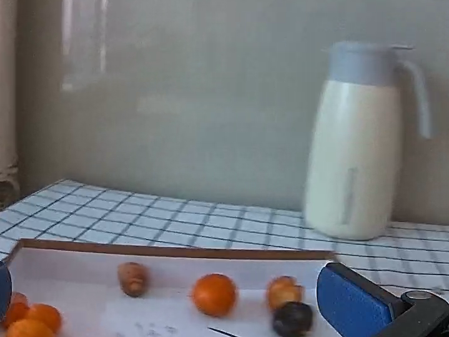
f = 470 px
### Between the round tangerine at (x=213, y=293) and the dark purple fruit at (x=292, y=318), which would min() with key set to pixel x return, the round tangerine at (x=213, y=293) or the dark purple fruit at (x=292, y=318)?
The round tangerine

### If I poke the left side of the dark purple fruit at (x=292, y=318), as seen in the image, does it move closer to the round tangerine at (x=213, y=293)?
No

